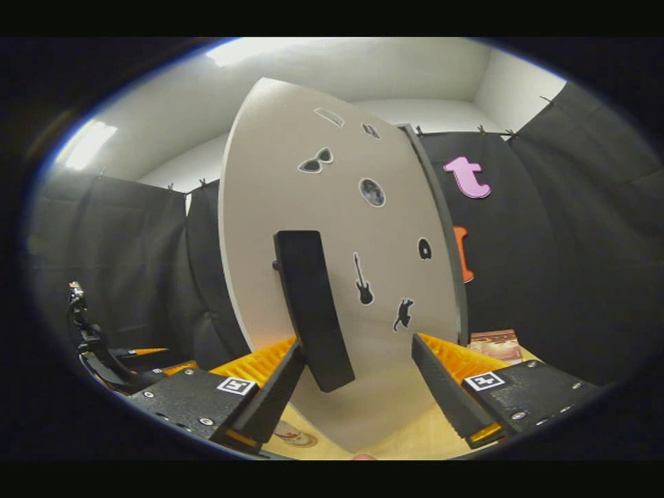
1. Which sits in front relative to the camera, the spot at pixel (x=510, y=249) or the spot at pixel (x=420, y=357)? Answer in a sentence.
Looking at the spot at pixel (x=510, y=249) and the spot at pixel (x=420, y=357), what sits nearer the lens is the spot at pixel (x=420, y=357).
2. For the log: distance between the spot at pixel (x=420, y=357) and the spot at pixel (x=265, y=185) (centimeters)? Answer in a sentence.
The spot at pixel (x=265, y=185) lies at a distance from the spot at pixel (x=420, y=357) of about 17.5 cm.
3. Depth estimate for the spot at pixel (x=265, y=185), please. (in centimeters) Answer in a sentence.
The camera is separated from the spot at pixel (x=265, y=185) by 15.6 cm.
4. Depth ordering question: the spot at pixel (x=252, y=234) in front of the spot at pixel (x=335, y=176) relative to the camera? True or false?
true
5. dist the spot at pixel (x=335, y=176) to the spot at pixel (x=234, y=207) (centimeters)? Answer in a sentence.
In the real scene, the spot at pixel (x=335, y=176) and the spot at pixel (x=234, y=207) are separated by 10.9 cm, point to point.
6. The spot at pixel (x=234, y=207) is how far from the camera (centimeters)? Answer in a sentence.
The spot at pixel (x=234, y=207) sits 13.7 cm from the camera.
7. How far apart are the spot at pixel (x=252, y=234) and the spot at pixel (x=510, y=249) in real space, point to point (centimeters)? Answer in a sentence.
As the crow flies, the spot at pixel (x=252, y=234) to the spot at pixel (x=510, y=249) is 91.8 cm.
